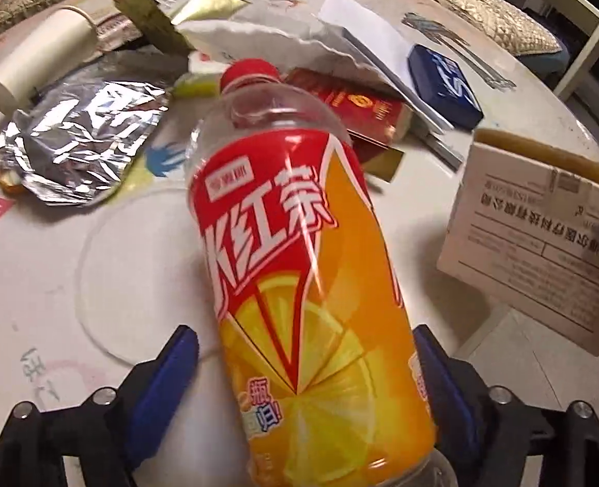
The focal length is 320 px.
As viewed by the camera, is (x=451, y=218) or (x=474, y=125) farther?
(x=474, y=125)

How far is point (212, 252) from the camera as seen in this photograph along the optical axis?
9.3 cm

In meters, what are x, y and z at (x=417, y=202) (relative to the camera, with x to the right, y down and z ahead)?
(0.070, -0.024, 0.180)

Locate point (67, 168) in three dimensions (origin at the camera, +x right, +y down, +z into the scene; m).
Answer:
(-0.124, -0.041, 0.135)

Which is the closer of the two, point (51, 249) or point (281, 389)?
point (281, 389)

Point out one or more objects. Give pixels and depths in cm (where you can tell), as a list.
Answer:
- paper cup [37,59]
- box [534,250]: 10.3 cm
- clear plastic bottle [302,292]

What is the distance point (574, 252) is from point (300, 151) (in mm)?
110

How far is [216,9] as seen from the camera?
21.3 cm

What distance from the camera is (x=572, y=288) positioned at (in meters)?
0.090

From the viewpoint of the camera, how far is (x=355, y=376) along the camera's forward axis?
2.78 inches

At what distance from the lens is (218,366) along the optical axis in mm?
123

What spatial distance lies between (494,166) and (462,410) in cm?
9.5

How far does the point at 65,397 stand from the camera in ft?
0.334

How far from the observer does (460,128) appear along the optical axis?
0.743 ft

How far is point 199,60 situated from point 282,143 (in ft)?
0.628

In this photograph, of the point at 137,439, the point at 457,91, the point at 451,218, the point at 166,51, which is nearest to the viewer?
the point at 137,439

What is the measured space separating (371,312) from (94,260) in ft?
0.434

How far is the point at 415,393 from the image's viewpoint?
74mm
